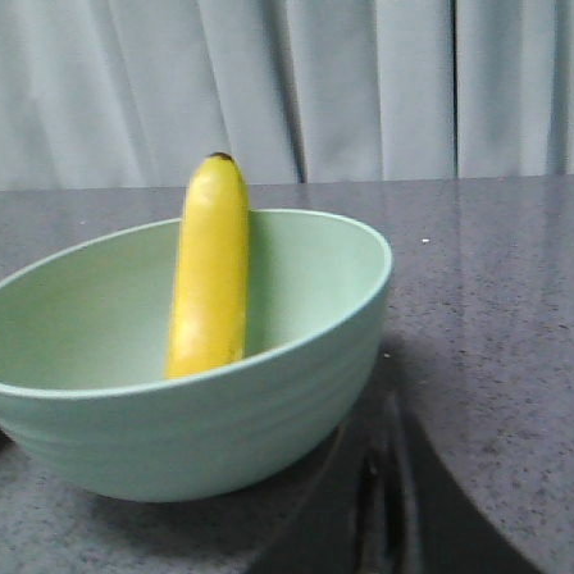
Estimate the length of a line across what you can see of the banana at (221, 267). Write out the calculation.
Actual size ≈ 3.9 cm
Endpoints: (176, 263), (248, 270)
Size in pixels = √((248 − 176)² + (270 − 263)²) = 72 px
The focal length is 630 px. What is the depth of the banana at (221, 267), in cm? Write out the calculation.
Distance from the camera = focal length × actual size ÷ size in pixels = 630 × 3.9 ÷ 72 = 34.1 cm
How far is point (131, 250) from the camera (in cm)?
37.8
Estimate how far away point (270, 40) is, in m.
0.739
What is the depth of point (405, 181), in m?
0.769
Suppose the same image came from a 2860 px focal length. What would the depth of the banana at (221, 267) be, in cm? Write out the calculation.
Distance from the camera = focal length × actual size ÷ size in pixels = 2860 × 3.9 ÷ 72 = 154.9 cm
